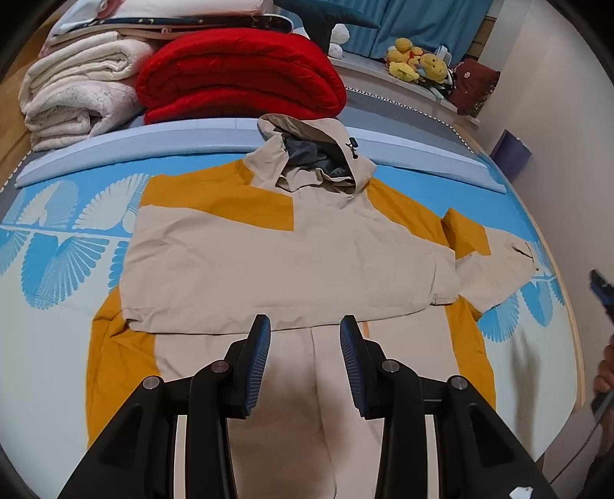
Let me check the distance from the point at <424, 331> to the point at <279, 343>. (Unit: cm)
~21.5 centimeters
Which is the far one, the point at <234, 118> or the point at <424, 331>?
the point at <234, 118>
The point at <416, 349>: how much farther than the point at <360, 429>? (Unit: cm)
~7.3 centimeters
Estimate the camera's range to the point at <132, 349>. (Unit: cm)
~21.4 centimeters
Please compare the point at <279, 343> and the point at <500, 314> and say which is nearer to the camera.
the point at <279, 343>
